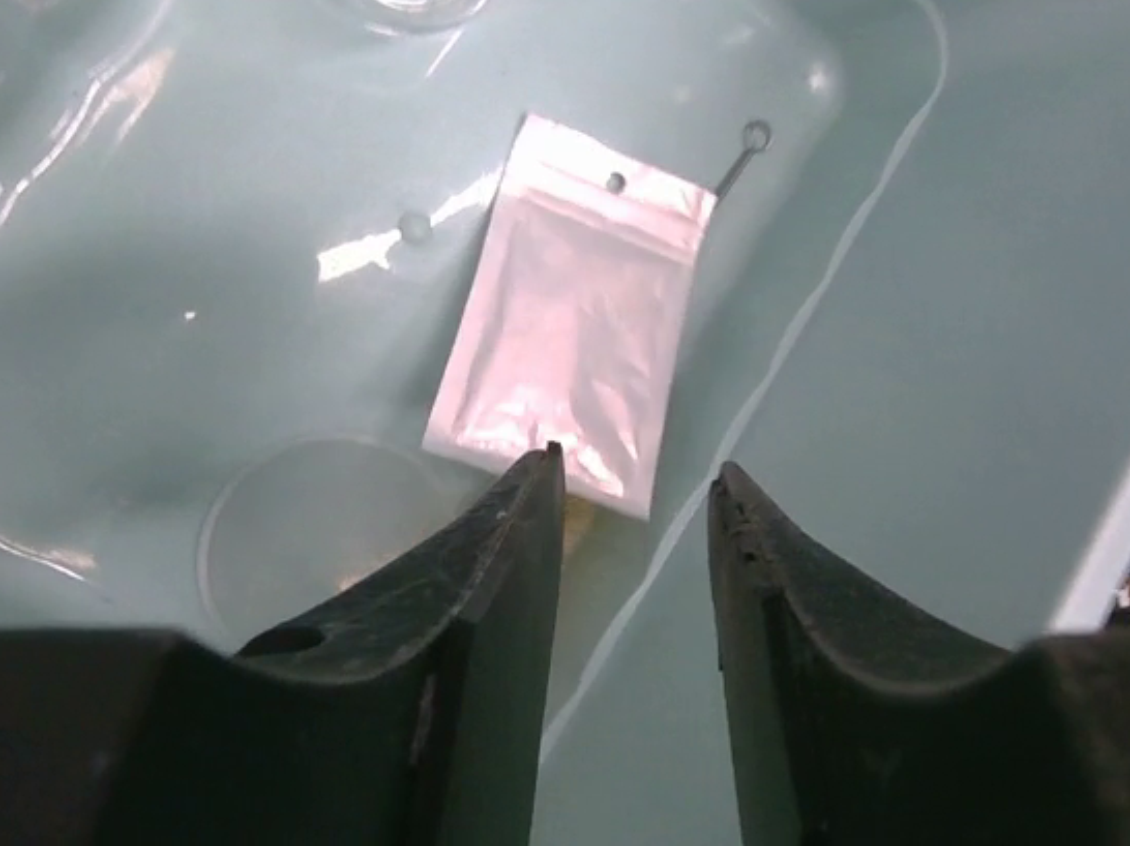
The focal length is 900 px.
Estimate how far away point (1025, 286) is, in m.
0.188
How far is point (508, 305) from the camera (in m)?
0.218
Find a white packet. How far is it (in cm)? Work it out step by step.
Pixel: (566, 348)
Edge pixels: (474, 283), (678, 344)
Size in pixels = sqrt((678 - 474)^2 + (344 - 283)^2) = 213 px
Actual size: about 5.5 cm
Depth = focal length * actual size / size in pixels = 900 * 5.5 / 213 = 23.2 cm
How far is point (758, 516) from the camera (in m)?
0.111
